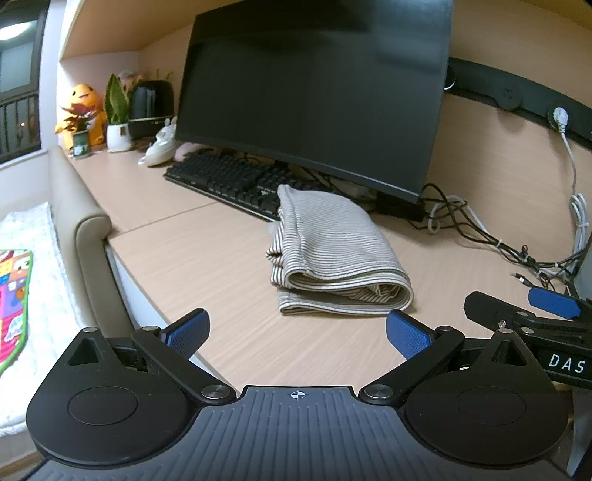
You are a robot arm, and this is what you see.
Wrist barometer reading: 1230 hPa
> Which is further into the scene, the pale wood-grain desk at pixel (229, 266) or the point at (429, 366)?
The pale wood-grain desk at pixel (229, 266)
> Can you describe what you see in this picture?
A folded striped cloth lies on a pale wooden desk in front of a monitor and keyboard, with a bed to the left and my black and blue gripper in the foreground.
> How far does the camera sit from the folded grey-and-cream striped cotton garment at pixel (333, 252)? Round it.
13 inches
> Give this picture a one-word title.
Workspace
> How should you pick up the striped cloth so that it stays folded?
Grip all the layers together and lift slowly.
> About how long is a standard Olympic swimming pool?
50 metres
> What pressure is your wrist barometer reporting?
1230 hPa
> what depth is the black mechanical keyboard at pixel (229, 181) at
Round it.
23 inches
